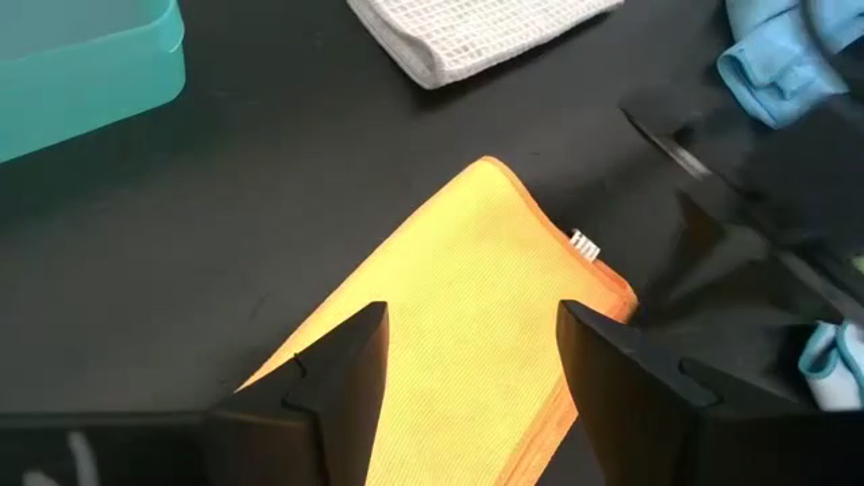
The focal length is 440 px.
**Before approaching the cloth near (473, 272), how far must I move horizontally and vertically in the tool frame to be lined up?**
right by 1.2 centimetres; down by 5.0 centimetres

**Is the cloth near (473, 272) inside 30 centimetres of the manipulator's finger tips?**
yes

